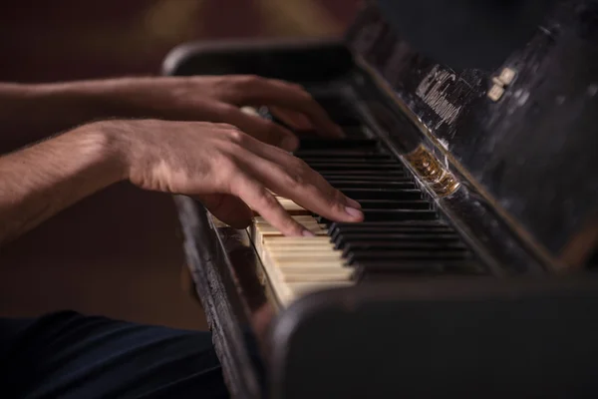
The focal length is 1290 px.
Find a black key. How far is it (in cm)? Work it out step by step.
Location: (415, 268)
Edges: (356, 270), (479, 266)
Apparent span = sqrt((479 - 356)^2 + (270 - 266)^2) = 123 px
Physical span: about 8.8 cm
Depth = focal length * physical span / apparent span = 1290 * 8.8 / 123 = 92.3 cm
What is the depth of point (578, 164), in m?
0.922
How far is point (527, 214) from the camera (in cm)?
93.0
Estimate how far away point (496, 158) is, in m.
1.004
